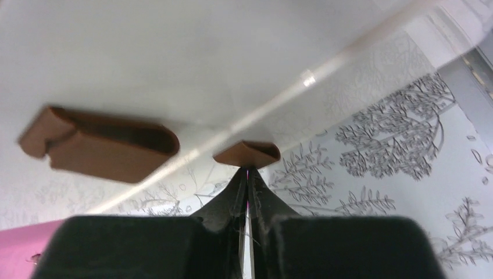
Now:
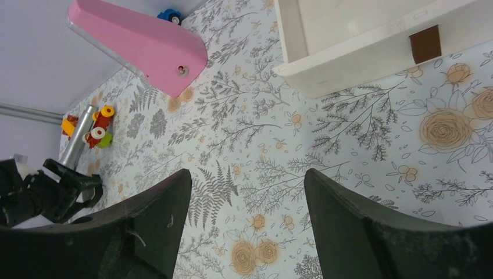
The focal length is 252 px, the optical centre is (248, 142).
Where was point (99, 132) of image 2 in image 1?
out of view
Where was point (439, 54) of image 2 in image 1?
out of view
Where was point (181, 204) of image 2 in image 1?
on the gripper
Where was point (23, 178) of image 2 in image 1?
out of view
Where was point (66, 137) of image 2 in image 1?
out of view
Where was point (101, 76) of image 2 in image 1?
out of view
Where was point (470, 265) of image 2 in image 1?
on the gripper
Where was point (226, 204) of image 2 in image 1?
out of view
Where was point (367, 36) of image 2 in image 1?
out of view
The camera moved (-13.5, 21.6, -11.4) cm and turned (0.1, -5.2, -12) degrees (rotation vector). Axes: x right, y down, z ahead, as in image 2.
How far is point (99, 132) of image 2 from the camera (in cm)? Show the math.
Same point in image 1: out of view, so can't triangulate
Depth ≈ 59.4 cm
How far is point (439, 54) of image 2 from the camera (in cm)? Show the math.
Same point in image 1: out of view, so can't triangulate
Depth ≈ 21.8 cm
